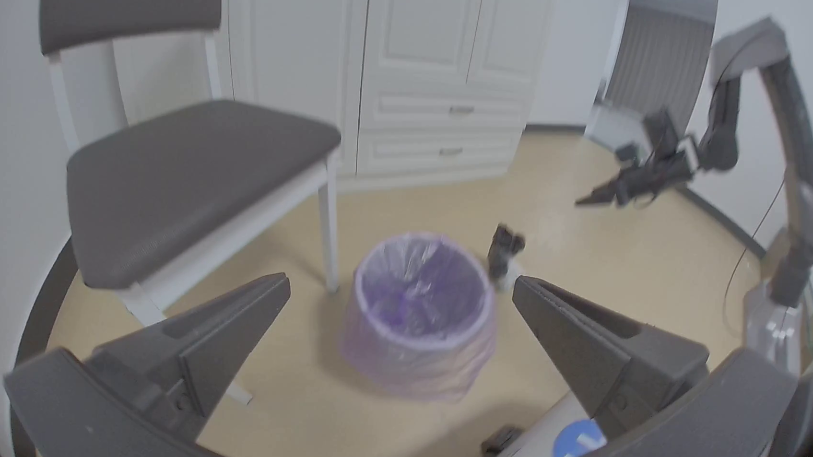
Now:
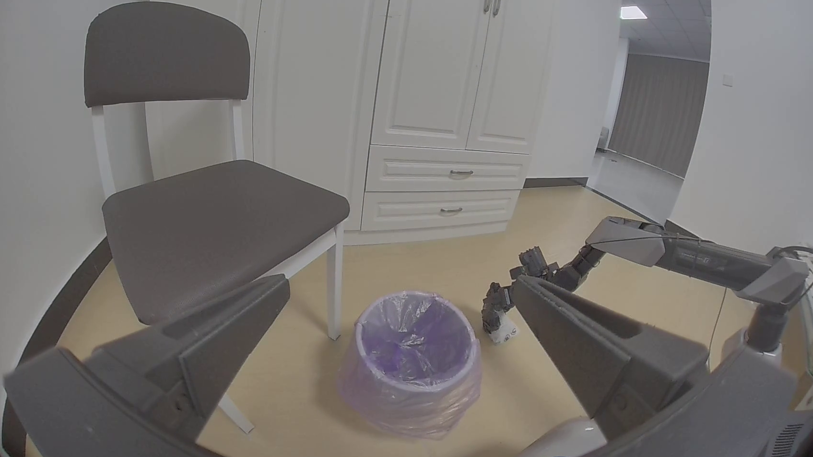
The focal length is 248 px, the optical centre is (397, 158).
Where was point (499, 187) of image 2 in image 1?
[501, 127]
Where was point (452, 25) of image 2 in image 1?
out of view
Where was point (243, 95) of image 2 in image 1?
[216, 24]
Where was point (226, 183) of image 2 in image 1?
[197, 121]
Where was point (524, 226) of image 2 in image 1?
[525, 170]
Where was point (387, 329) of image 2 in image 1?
[390, 278]
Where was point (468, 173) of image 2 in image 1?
[468, 110]
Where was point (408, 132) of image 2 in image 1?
[404, 64]
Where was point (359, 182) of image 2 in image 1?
[352, 120]
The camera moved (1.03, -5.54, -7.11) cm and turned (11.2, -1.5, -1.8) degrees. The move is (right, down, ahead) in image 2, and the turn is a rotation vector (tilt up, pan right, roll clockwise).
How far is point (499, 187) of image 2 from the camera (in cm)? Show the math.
Same point in image 1: (501, 127)
Lens distortion: small
With the camera's turn undone = (501, 127) rotated by (-11.2, 1.5, 1.8) degrees = (508, 179)
Parallax in x = 508 - 499 = 9 px, too small to triangulate
Depth by eye ≈ 112.7 cm
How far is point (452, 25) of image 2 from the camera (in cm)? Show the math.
Same point in image 1: out of view, so can't triangulate
Depth by eye ≈ 82.0 cm
